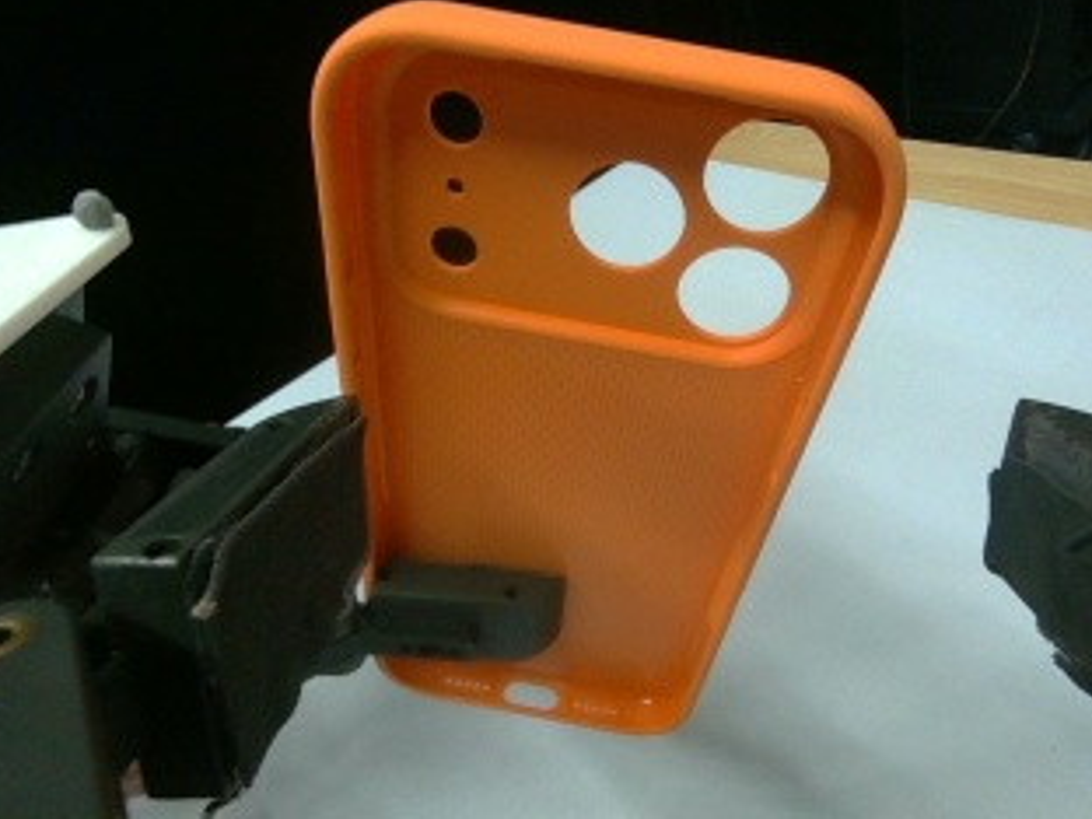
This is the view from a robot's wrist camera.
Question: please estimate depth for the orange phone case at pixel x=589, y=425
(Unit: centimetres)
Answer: The depth of the orange phone case at pixel x=589, y=425 is 13.4 cm.

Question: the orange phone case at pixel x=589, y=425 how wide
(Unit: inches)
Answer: To fit around the orange phone case at pixel x=589, y=425, the fingers should spread 3.1 in.

